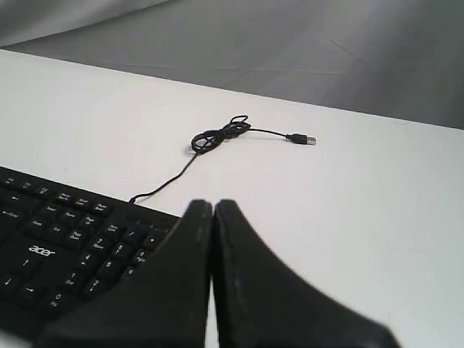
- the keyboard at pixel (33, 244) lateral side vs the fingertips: Left
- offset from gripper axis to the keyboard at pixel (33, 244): 13.9 centimetres left; 12.4 centimetres down
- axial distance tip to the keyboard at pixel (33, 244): 18.2 centimetres
